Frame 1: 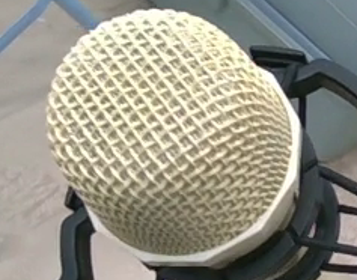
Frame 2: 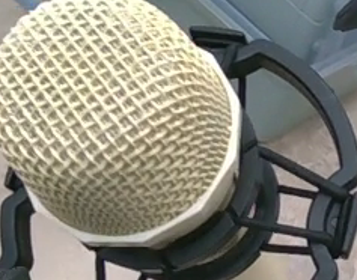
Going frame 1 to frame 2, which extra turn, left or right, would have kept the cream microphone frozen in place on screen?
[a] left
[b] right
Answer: a
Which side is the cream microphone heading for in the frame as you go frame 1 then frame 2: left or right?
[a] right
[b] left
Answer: b
